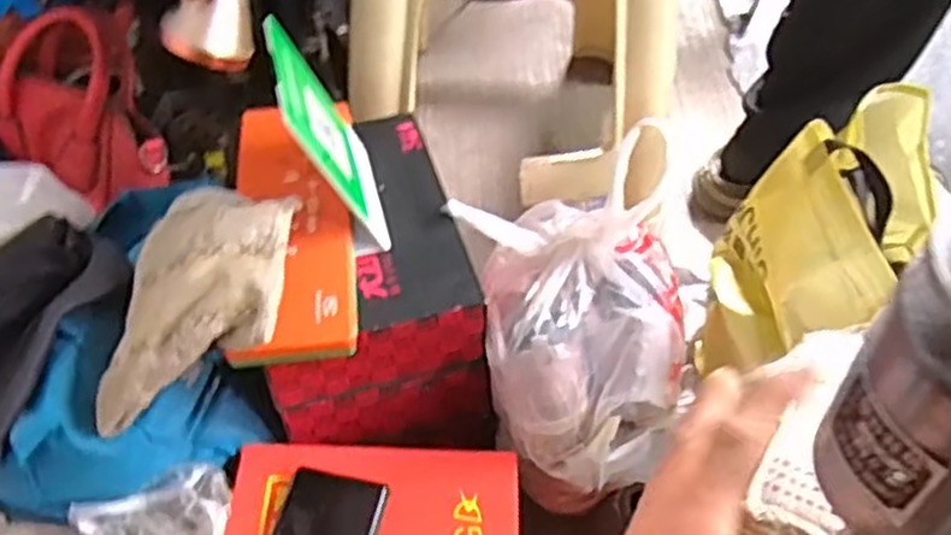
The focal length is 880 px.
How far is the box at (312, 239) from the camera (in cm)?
68.0
